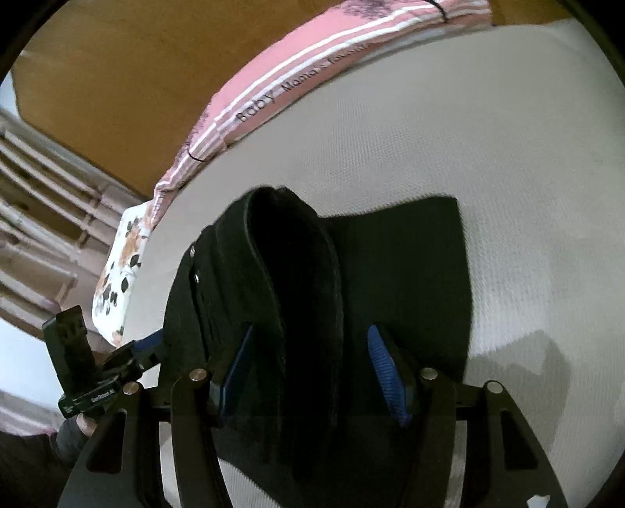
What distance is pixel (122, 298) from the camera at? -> 25.7 in.
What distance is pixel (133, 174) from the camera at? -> 34.6 in.
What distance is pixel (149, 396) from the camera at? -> 2.5 in.
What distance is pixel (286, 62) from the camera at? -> 11.0 in.
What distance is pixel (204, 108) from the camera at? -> 21.7 in.
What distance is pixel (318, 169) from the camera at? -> 8.9 in.
